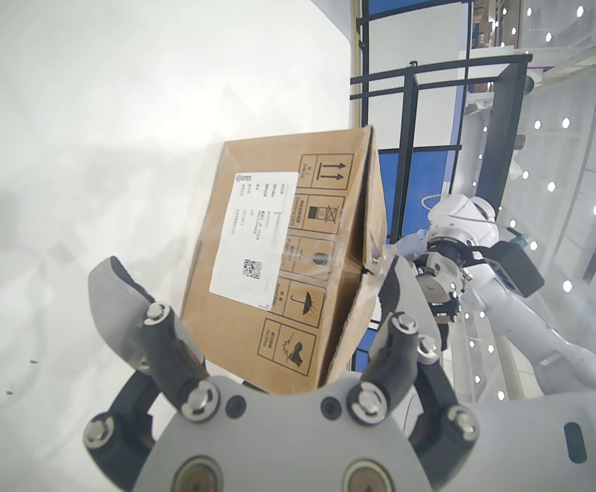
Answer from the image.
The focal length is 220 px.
As seen in the photo, which lies farther from the camera: the point at 505,409 or the point at 60,336?
=> the point at 505,409
how far is the box located at 280,251 from the point at 382,110 in real life
=> 317.2 cm
Give me the depth of the box located at 280,251.
=> 19.6 cm
Is the distance from the camera to the point at 382,373 smaller than the distance from the camera to the point at 382,110? (Y/N)
=> Y
Depth-wise, the point at 251,341 or the point at 343,79: which comes first?
=> the point at 251,341
distance camera the point at 131,187
=> 17.7 cm
how far the point at 505,409 from the point at 60,336
=> 67.6 cm
